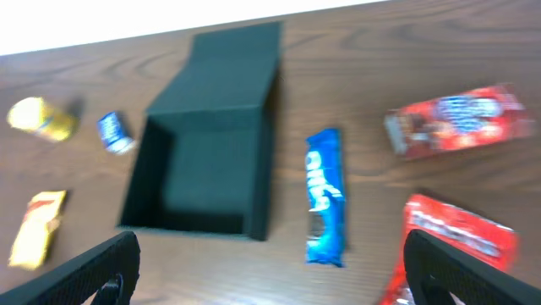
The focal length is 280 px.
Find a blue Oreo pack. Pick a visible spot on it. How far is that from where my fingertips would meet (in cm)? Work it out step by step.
Where the fingertips would meet: at (267, 252), depth ≈ 9.5 cm
Blue Oreo pack: at (325, 244), depth ≈ 33.3 cm
Forward = object depth - fingertip depth = 33.3 - 9.5 = 23.8 cm
Right of the fingertips ≈ 7.1 cm
Down from the fingertips ≈ 7.8 cm
Distance = √(forward² + right² + down²) = √(23.8² + 7.1² + 7.8²) = 26.0 cm
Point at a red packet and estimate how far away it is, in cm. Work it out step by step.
Location: (478, 118)
Edges: (453, 96), (464, 148)
Size in pixels = √((464 - 453)² + (148 - 96)²) = 53 px
Actual size ≈ 6.9 cm
Depth = focal length · actual size / size in pixels = 280 · 6.9 / 53 = 36.5 cm
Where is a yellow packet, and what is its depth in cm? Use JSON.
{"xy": [42, 219], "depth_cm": 48.8}
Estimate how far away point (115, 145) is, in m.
0.52
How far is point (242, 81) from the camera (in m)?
0.45
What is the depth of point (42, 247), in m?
0.47
